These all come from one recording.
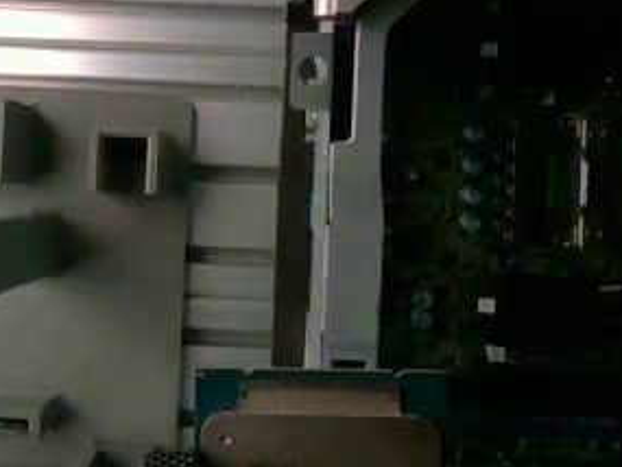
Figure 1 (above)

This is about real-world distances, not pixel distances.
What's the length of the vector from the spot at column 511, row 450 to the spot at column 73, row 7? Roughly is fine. Around 29 cm, point to point.
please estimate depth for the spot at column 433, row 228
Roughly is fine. The camera is 41 cm from the spot at column 433, row 228.
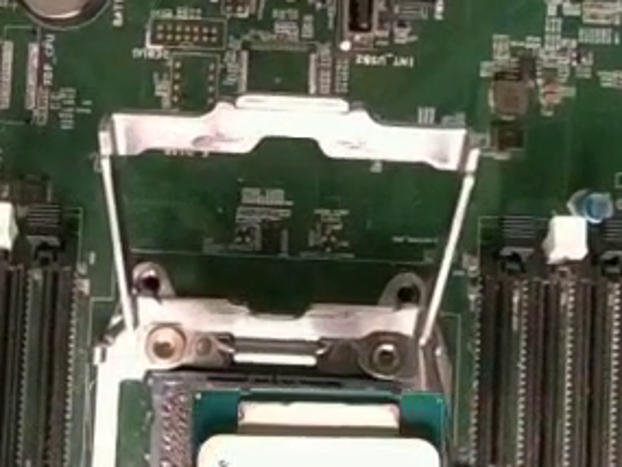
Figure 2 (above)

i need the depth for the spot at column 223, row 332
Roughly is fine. Looks like 18 cm.
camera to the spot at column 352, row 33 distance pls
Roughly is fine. Estimated at 19 cm.
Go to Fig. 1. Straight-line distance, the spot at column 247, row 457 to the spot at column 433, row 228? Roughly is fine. Straight line: 26 cm.
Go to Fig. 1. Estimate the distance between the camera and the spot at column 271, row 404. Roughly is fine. I'd say 16 cm.
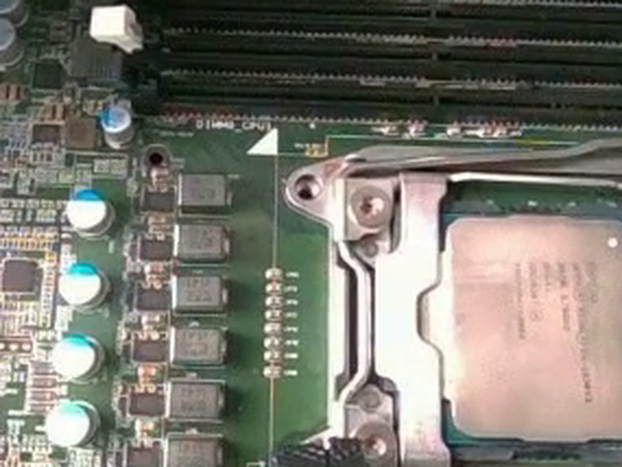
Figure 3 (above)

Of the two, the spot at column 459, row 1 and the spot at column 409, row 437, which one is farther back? The spot at column 459, row 1 is further away.
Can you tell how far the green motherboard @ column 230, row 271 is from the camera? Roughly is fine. Its depth is about 18 cm.
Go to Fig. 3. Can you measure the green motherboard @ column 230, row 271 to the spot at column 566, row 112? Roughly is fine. 8 cm
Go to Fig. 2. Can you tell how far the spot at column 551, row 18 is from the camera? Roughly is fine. Close to 19 cm.
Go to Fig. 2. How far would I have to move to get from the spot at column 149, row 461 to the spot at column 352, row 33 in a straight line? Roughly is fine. Around 10 cm.
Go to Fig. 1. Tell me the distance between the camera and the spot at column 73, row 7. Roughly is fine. Approximately 42 cm.
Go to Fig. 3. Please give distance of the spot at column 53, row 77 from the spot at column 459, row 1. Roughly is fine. Looks like 9 cm.
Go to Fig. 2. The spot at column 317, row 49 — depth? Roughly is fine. Around 19 cm.
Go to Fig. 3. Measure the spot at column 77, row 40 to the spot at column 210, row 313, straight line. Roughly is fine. Roughly 6 cm.
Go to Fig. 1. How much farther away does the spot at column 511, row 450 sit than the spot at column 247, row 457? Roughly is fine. That's about 23 cm.
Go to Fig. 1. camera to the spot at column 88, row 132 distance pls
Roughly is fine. Maybe 41 cm.
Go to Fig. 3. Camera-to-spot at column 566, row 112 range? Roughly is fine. 19 cm, roughly.
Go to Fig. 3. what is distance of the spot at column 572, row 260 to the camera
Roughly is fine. The camera is 18 cm from the spot at column 572, row 260.
